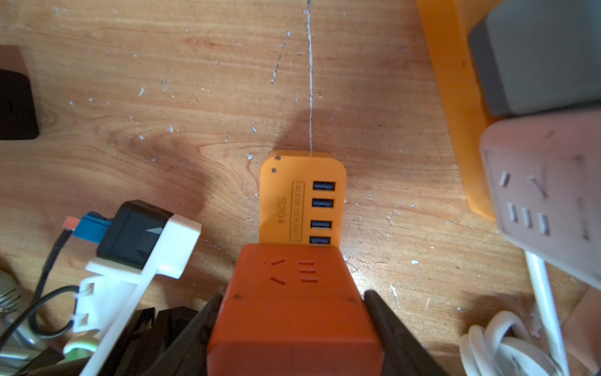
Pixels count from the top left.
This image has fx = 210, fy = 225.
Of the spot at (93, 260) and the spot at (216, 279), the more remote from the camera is the spot at (216, 279).
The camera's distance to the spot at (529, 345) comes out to 13 cm.
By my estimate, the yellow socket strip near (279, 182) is 11 cm from the camera.
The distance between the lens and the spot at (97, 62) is 16 cm.
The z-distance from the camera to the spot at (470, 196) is 14 cm.
